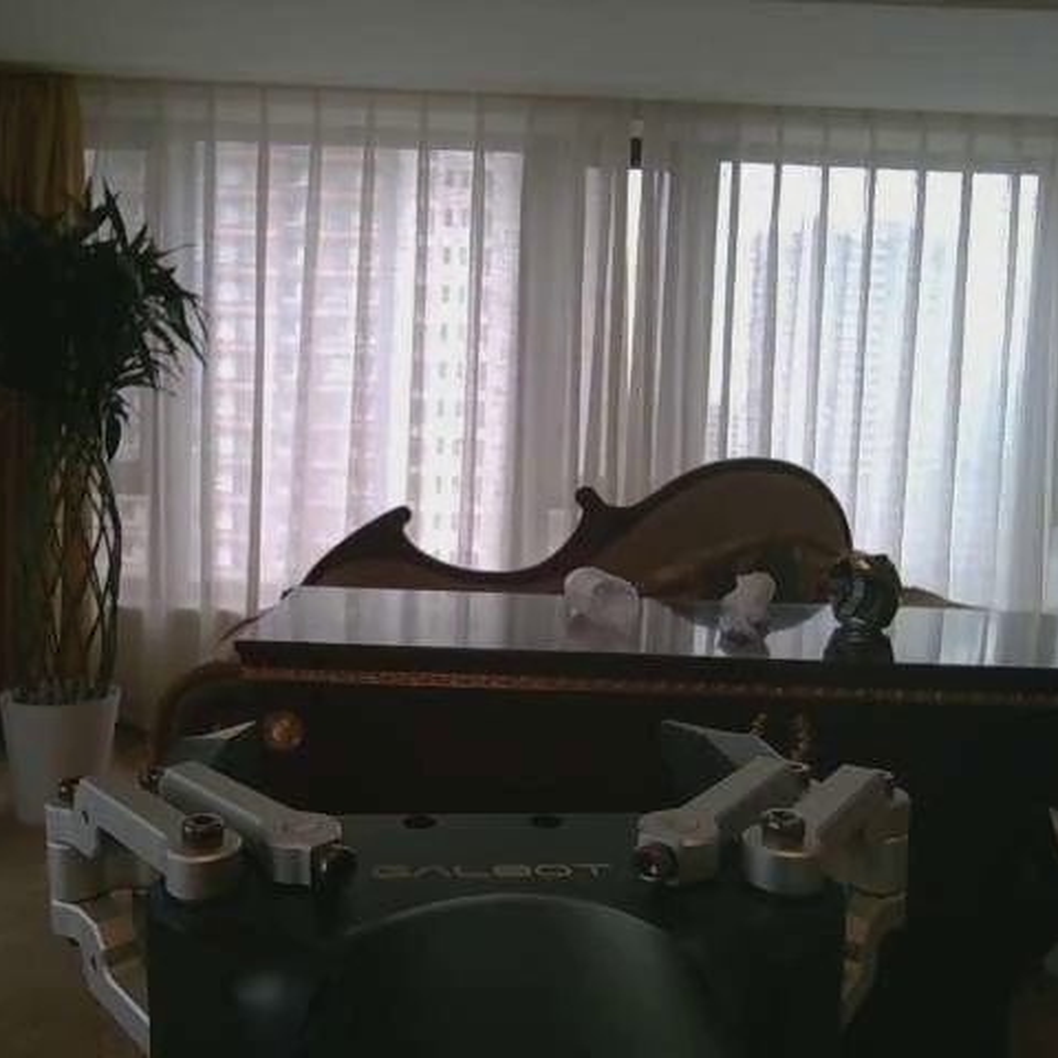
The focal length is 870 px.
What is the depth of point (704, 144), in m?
3.110
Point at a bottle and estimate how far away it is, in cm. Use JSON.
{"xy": [600, 594], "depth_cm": 106.5}
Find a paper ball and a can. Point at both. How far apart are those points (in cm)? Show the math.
Paper ball: at (746, 598), depth ≈ 114.0 cm
Can: at (862, 589), depth ≈ 111.7 cm
Gap in the image plane ≈ 14.4 cm
Depth gap = 114.0 - 111.7 = 2.3 cm
Total distance = sqrt(gap in the image plane^2 + depth gap^2) = sqrt(14.4^2 + 2.3^2) = 14.6 cm
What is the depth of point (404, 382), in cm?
313.5
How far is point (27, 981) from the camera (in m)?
1.676
